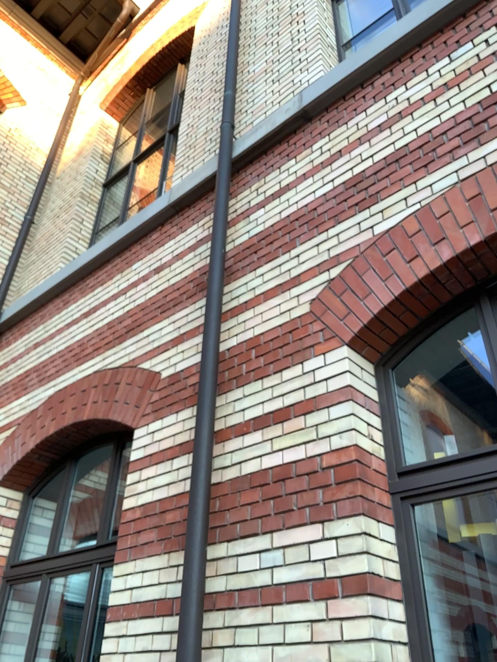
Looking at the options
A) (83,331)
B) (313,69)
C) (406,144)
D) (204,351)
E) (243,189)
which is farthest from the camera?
(83,331)

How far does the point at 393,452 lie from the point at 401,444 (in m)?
0.26

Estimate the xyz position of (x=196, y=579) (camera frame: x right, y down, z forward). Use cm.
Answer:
(-23, 115, 250)

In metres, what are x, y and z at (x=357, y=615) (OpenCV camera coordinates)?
(0.39, 1.04, 1.99)

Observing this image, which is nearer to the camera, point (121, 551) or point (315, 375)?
point (315, 375)

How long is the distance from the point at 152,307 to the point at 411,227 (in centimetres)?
199

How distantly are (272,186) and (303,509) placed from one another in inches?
83.0

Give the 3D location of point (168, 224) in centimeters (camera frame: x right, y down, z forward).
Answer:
(-62, -78, 435)

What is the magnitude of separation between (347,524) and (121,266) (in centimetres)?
313

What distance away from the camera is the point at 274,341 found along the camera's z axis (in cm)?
292

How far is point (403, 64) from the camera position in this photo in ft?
10.7

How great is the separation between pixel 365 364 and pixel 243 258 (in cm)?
113

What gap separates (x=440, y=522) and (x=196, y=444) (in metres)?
1.25

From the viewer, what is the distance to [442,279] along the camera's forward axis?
2486 millimetres

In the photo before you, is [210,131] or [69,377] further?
[210,131]

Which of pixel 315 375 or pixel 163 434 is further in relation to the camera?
pixel 163 434

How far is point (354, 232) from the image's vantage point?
2865 millimetres

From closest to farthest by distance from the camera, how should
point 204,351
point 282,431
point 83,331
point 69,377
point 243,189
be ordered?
point 282,431
point 204,351
point 243,189
point 69,377
point 83,331

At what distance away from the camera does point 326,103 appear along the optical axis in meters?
3.62

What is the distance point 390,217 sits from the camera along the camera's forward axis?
274cm

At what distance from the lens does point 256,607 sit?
7.35 ft

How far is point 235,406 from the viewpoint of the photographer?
9.53 ft

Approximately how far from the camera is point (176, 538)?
8.96 ft
